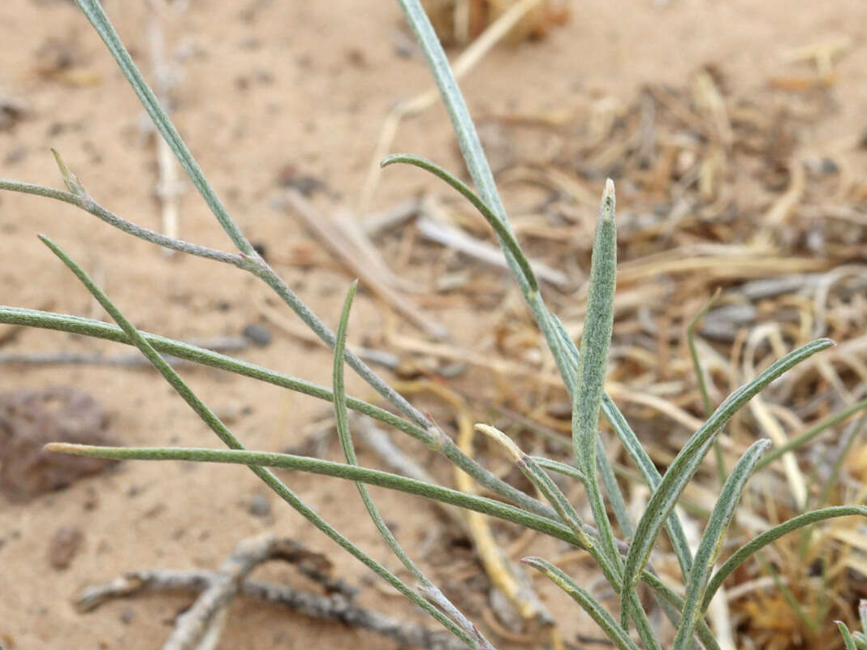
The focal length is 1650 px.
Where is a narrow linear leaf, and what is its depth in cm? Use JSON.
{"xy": [325, 468], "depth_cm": 18.3}
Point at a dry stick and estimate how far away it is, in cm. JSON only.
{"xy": [15, 357], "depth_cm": 34.1}
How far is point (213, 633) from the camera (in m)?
0.281
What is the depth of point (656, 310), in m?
0.353
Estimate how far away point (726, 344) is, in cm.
34.3
